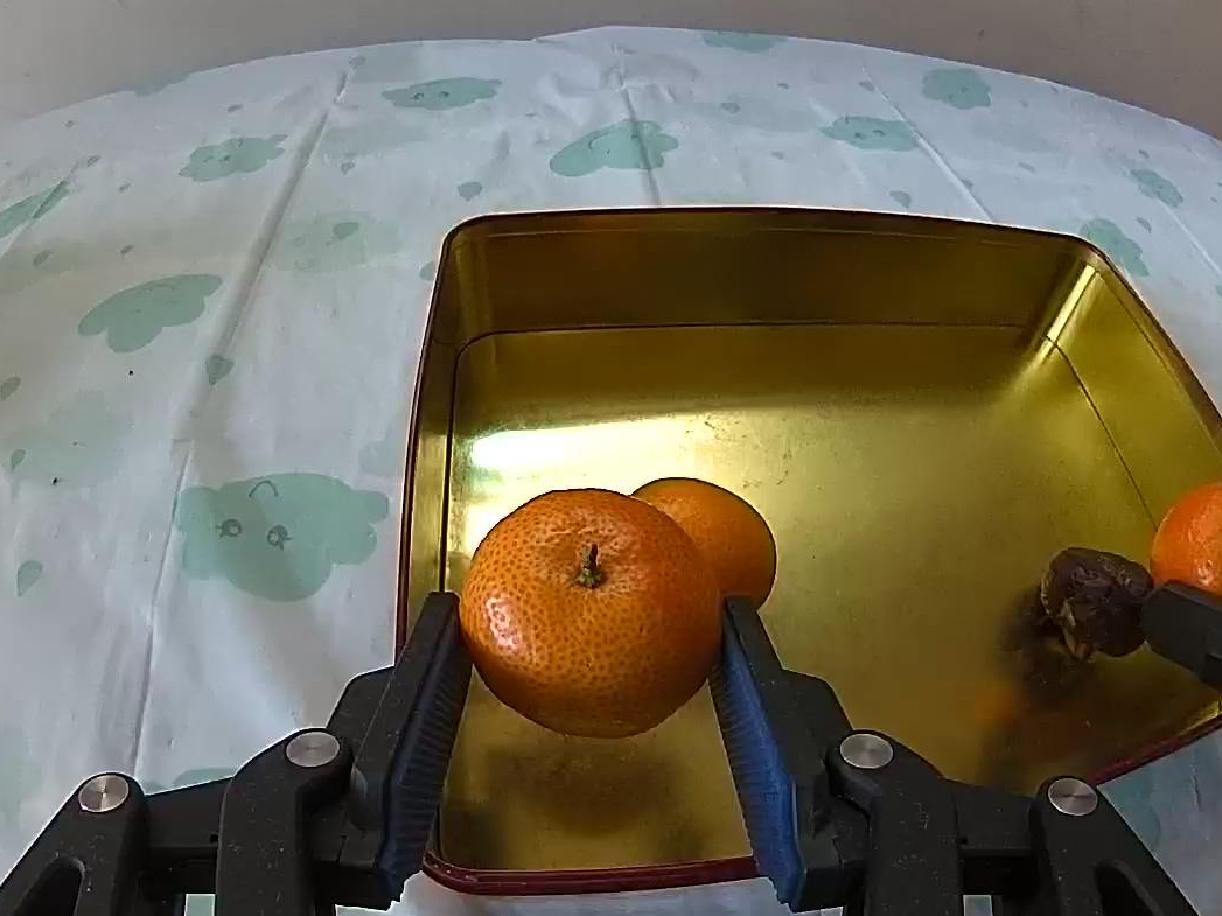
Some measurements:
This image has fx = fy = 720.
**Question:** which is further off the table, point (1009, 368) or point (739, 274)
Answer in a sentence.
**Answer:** It's point (739, 274).

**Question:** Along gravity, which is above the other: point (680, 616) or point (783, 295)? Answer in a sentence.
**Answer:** It's point (680, 616).

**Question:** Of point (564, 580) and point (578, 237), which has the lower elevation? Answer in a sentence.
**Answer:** Point (578, 237) is lower.

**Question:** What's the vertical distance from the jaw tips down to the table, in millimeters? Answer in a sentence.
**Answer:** The tips are 47 millimetres up.

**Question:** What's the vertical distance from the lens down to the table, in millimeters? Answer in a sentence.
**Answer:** It's 170 millimetres up.

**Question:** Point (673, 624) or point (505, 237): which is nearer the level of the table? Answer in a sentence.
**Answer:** Point (505, 237) is lower.

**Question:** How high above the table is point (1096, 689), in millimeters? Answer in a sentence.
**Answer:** Its height is 0 millimetres.

